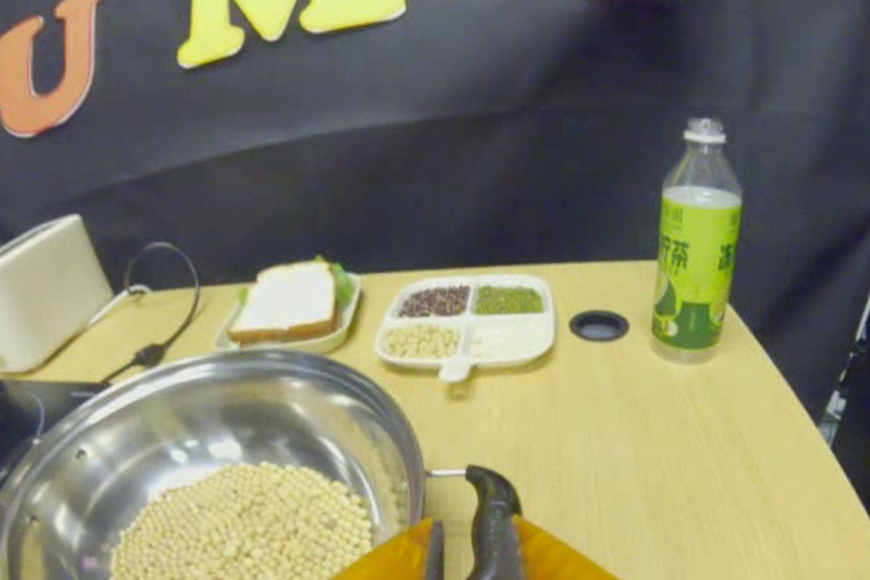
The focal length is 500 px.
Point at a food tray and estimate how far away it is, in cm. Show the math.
Pixel: (501, 338)
Edge pixels: (378, 334), (554, 320)
Size in the image = √((554 − 378)² + (334 − 320)²) = 177 px
Actual size ≈ 16.5 cm
Distance = focal length × actual size ÷ size in the image = 500 × 16.5 ÷ 177 = 46.6 cm
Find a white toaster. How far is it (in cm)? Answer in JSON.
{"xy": [39, 300], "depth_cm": 48.3}
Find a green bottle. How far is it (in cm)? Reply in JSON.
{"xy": [701, 186], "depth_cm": 31.5}
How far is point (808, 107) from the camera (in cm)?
52.3
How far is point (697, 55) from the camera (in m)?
0.531
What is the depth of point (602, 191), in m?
0.660
